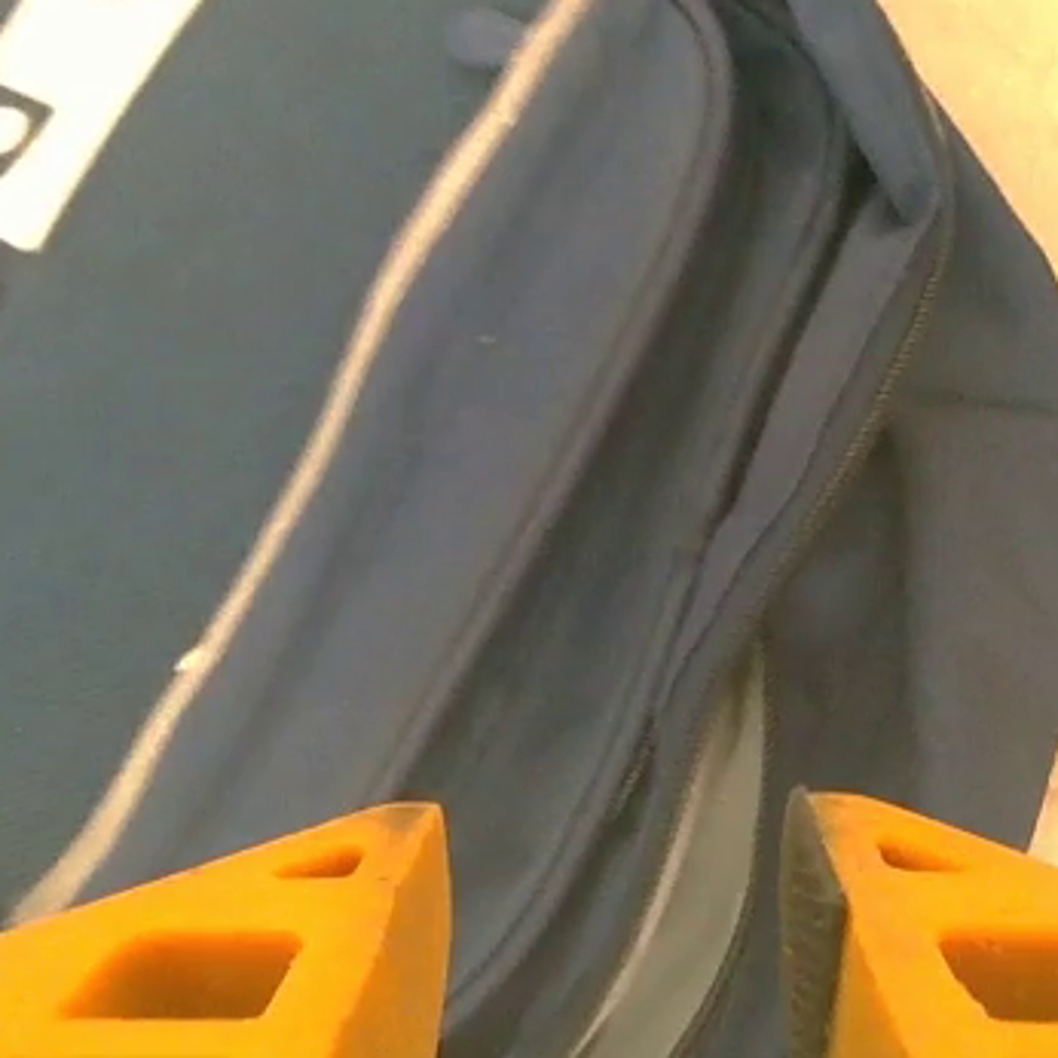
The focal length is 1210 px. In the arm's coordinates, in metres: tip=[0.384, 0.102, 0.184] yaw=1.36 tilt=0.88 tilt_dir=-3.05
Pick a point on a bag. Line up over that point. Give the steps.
Bag: at (353, 298)
Spot straight below the gripper: (845, 863)
Gap right in the image ≈ -0.096 m
Gap up in the image ≈ 0.110 m
Image right, in the arm's axes = (cos(yaw), sin(yaw)) = (cos(1.36), sin(1.36)) = (0.209, 0.978)
Image up, in the arm's axes = (-sin(yaw), cos(yaw)) = (-0.978, 0.209)
Move = gap right × image right + gap up × image up = -0.096 × (0.209, 0.978) + 0.110 × (-0.978, 0.209) = (-0.128, -0.071) m
New position = tip + move = (0.384, 0.102) + (-0.128, -0.071) = (0.256, 0.031) m
Length of the move = √((-0.128)² + (-0.071)²) = 0.146 m
Lined up already (within 0.02 m)? 0.146 ≥ 0.02, so no
